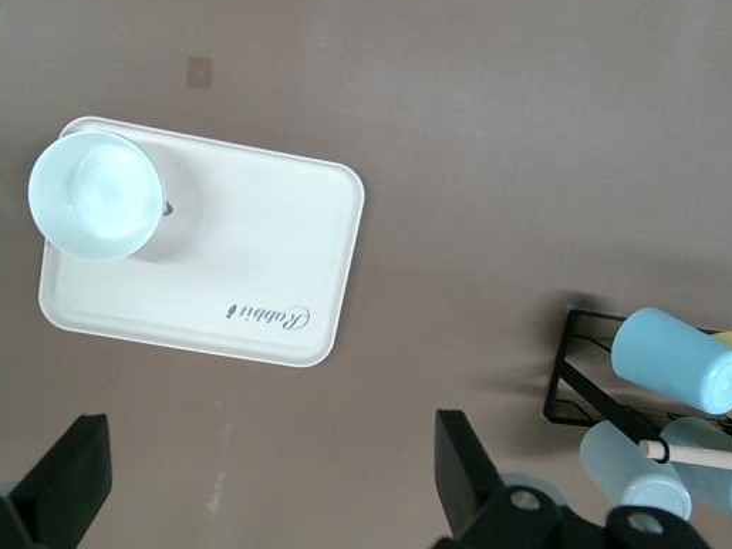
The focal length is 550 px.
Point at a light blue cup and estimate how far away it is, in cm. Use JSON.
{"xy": [661, 353], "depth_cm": 47.9}
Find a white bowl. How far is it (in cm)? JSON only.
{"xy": [95, 189], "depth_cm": 53.4}
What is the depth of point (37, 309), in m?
0.56
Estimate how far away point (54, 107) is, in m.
0.53
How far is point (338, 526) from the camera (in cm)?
63.0
